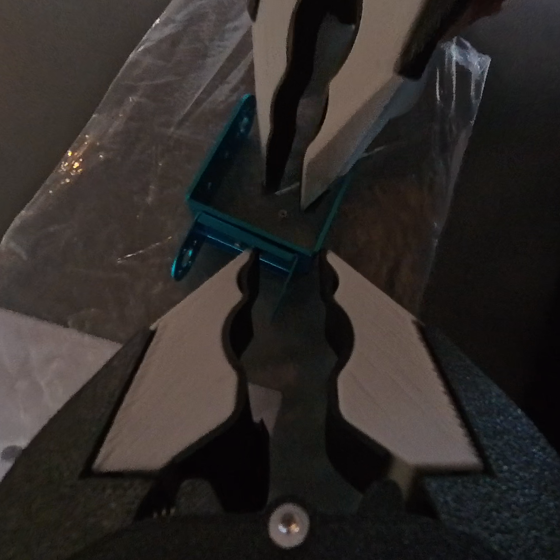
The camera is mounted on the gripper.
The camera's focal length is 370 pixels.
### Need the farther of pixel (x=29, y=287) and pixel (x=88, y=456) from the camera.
pixel (x=29, y=287)

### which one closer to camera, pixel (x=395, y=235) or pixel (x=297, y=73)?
pixel (x=297, y=73)

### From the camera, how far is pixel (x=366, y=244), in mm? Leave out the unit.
172

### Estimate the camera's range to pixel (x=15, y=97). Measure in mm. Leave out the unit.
183

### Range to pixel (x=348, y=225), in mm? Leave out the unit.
175

